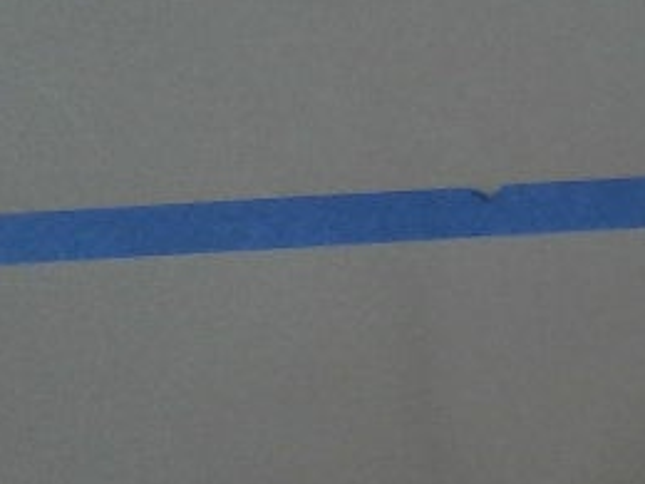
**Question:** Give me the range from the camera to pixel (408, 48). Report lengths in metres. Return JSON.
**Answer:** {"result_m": 0.230}

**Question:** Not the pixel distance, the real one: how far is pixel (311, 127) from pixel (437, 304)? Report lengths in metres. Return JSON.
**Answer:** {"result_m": 0.043}

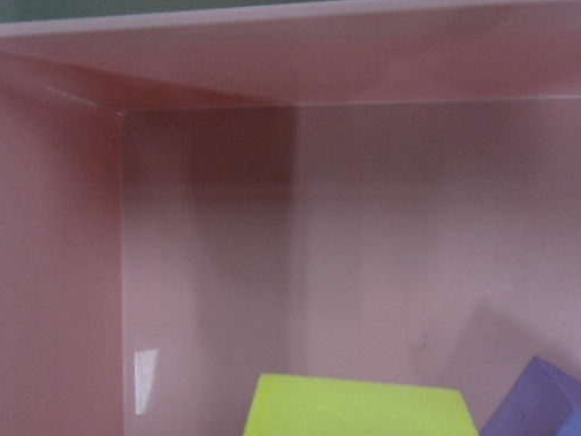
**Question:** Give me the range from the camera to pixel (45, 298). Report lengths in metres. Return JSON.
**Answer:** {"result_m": 0.230}

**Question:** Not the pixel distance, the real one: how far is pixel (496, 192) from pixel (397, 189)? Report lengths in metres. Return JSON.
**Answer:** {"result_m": 0.044}

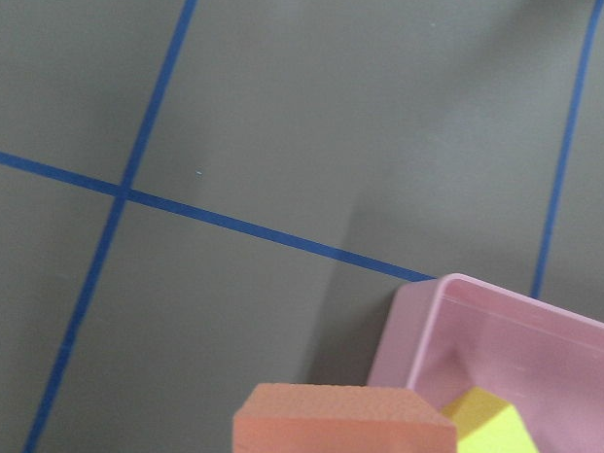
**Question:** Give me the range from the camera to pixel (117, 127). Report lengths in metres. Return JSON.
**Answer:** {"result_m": 0.397}

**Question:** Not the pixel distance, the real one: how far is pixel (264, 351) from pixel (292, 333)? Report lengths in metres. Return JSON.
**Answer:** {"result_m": 0.029}

